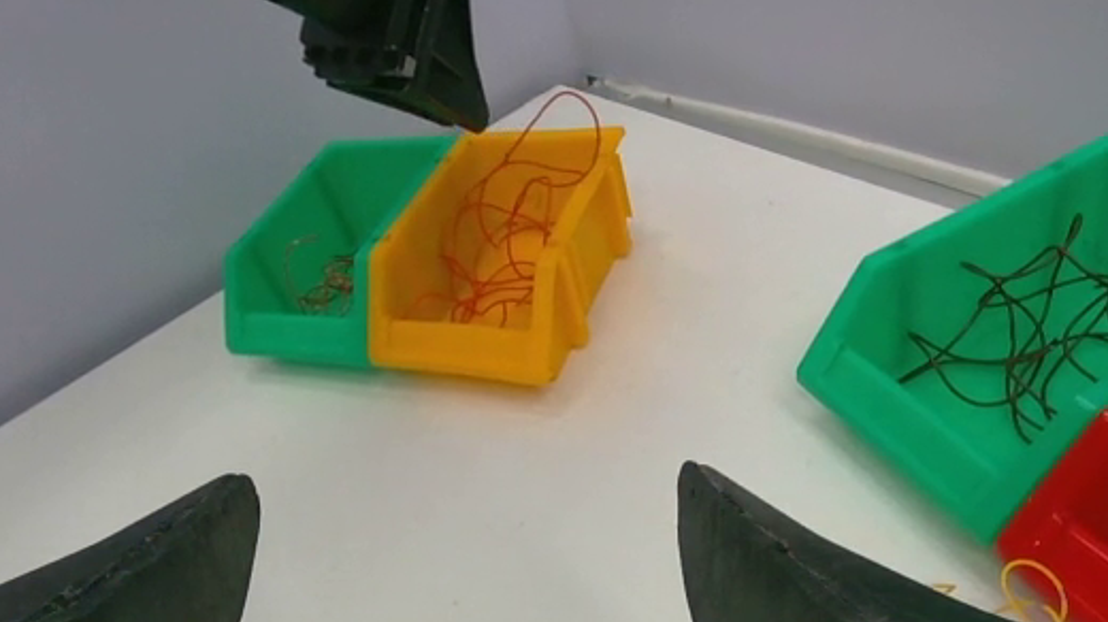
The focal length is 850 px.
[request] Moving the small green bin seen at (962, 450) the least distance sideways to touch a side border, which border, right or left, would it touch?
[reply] Right.
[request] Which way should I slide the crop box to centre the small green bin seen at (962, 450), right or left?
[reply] Right.
